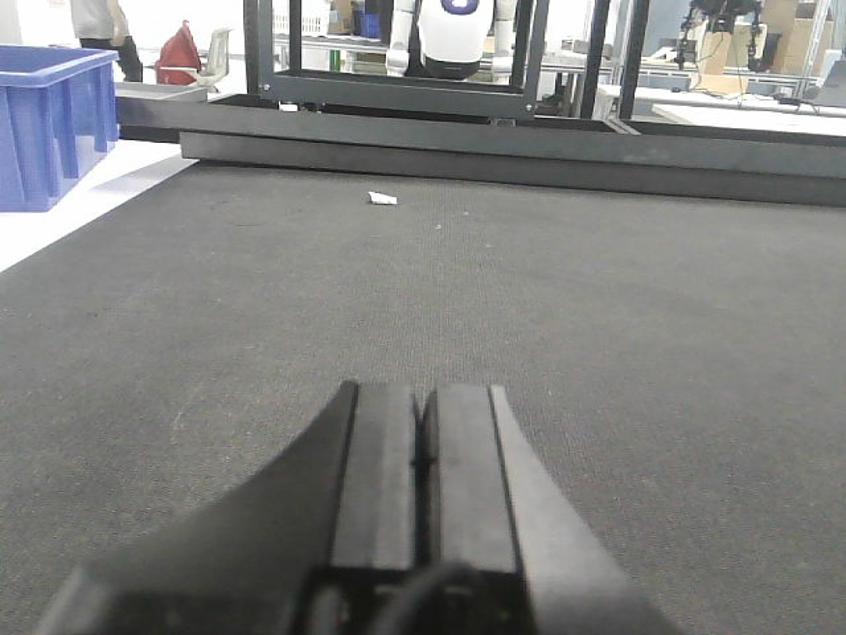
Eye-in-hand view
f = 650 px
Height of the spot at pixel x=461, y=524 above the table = 0.155 m
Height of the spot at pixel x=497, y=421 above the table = 0.155 m
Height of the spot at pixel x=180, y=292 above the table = 0.000 m
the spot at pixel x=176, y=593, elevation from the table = 0.162 m
